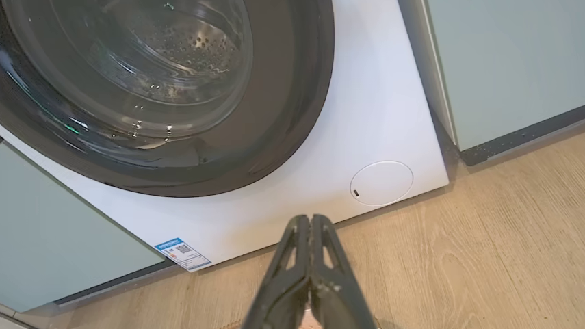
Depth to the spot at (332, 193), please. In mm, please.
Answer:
Looks like 620 millimeters.
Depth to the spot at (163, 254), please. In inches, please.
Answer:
Looks like 29.5 inches.
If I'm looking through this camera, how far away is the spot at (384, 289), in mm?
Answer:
564 millimeters, roughly.
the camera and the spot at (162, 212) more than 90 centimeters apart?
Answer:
no
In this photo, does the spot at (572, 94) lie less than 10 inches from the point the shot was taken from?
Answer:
no
